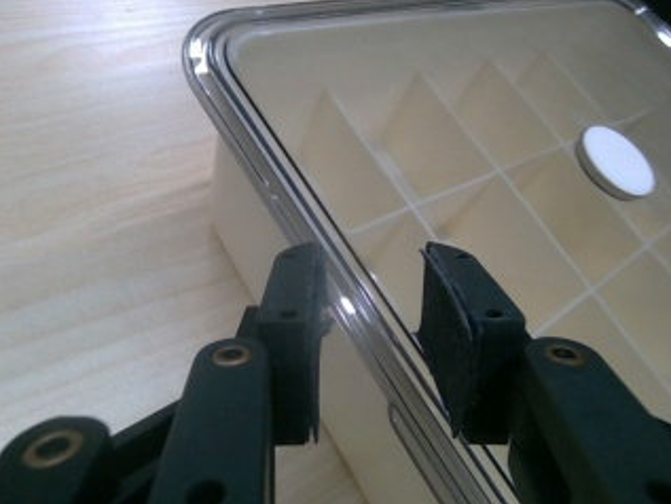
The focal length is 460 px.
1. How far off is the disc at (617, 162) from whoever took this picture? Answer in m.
0.242 metres or so.
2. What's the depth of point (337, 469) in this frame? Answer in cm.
It's 16.8 centimetres away.
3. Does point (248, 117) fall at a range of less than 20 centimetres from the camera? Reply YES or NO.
YES
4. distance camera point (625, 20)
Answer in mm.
It's about 289 millimetres away.
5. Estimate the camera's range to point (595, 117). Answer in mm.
It's roughly 274 millimetres from the lens.
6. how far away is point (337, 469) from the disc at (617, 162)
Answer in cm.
I get 20.8 centimetres.
